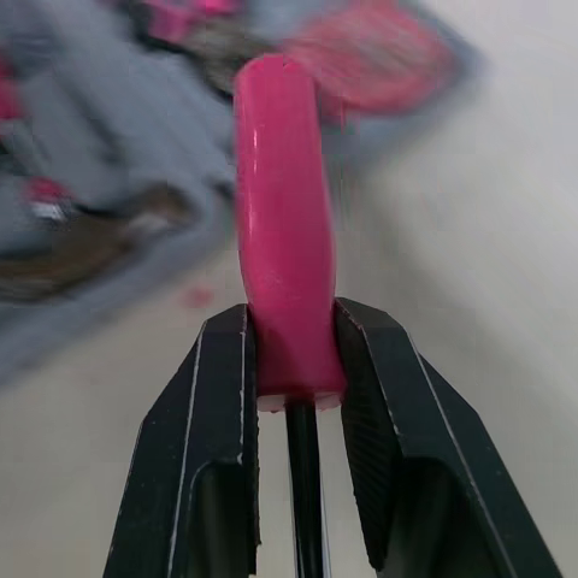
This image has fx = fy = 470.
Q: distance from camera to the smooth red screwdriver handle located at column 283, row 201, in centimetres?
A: 9.8cm
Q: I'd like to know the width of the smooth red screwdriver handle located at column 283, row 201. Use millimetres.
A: 19mm
